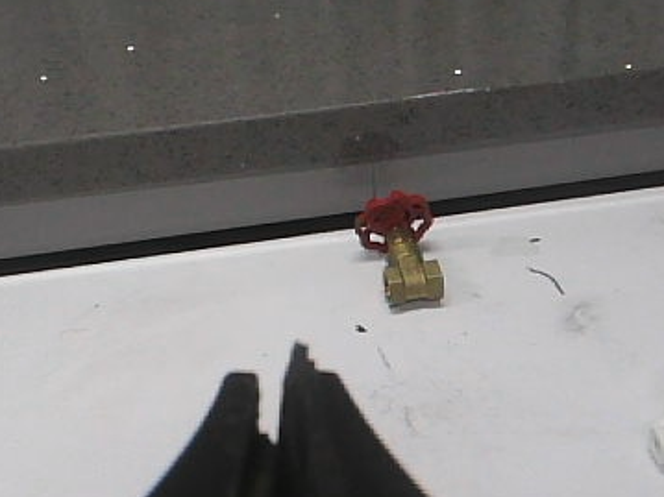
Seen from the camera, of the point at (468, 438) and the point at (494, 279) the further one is the point at (494, 279).
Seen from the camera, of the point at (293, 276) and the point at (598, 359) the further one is the point at (293, 276).
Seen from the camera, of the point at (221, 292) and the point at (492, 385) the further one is the point at (221, 292).
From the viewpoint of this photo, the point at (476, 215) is 649 mm away.
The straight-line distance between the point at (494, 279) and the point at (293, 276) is 130 mm.
